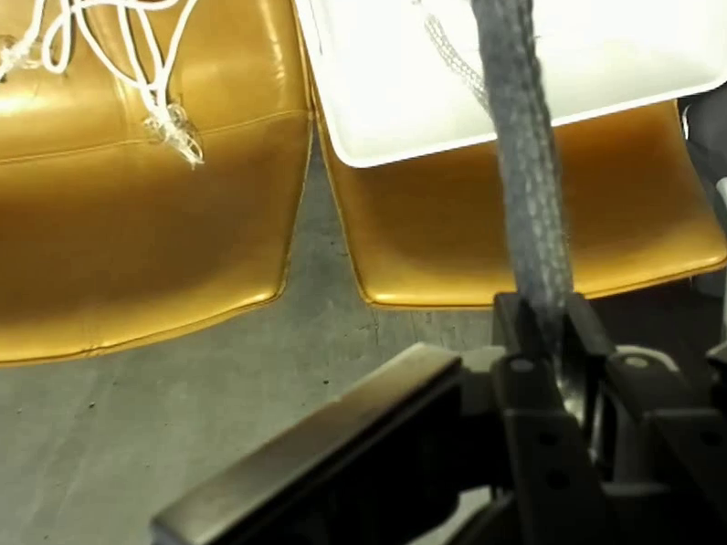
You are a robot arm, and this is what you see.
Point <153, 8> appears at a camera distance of 70cm.
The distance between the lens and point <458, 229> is 65cm.
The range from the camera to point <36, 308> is 63cm.
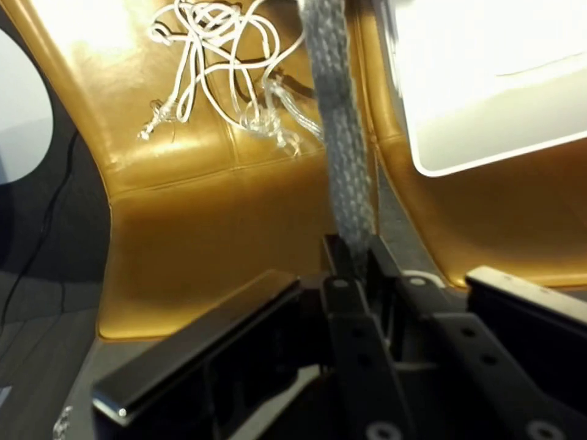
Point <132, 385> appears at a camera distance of 8cm.
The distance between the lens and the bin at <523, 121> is 56cm.
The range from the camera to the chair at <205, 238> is 61cm.
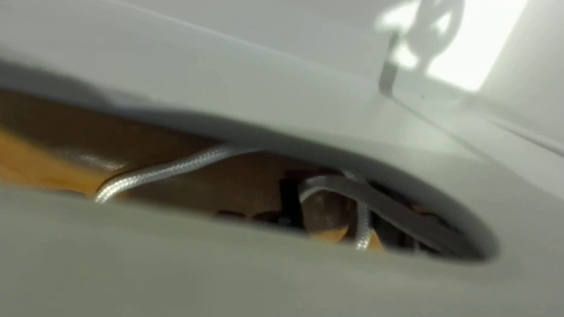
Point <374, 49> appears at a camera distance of 16cm.
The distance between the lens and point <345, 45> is 16cm.
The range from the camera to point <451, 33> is 16cm.
